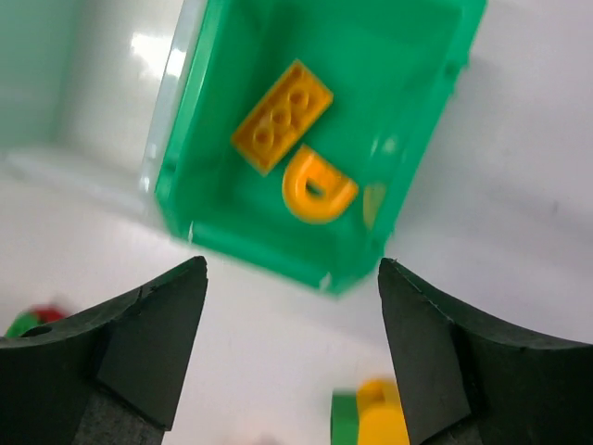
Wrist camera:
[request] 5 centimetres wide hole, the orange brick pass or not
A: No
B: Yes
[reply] B
